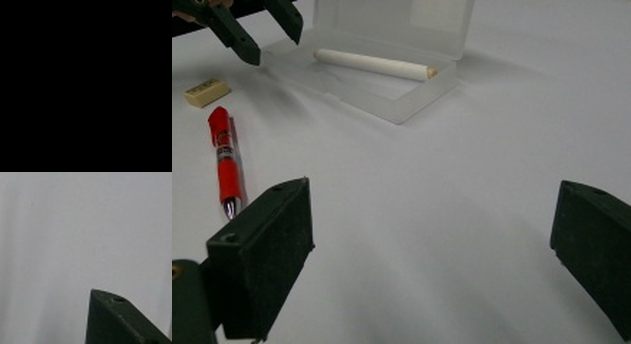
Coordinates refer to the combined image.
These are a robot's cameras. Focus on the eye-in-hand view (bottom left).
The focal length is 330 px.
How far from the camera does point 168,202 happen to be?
8.18 inches

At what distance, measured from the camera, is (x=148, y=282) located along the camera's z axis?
0.178 m

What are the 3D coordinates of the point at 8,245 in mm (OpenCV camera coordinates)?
(-42, -7, 177)

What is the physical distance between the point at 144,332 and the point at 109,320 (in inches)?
0.50

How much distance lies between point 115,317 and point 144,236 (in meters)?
0.111

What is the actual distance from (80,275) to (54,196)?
0.176ft

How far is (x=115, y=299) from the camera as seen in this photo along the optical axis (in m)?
0.097

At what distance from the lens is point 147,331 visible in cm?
8.1

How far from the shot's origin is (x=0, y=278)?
166mm

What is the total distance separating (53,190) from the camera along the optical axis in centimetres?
20.1

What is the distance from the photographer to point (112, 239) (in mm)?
189

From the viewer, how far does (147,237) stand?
19.3 cm

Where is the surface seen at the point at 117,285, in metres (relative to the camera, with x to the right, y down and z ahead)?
(0.015, 0.014, 0.175)

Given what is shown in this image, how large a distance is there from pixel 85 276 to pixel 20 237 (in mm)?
42

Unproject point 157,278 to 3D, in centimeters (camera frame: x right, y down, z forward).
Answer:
(3.5, 1.1, 18.1)

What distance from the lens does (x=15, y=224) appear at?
0.607 ft
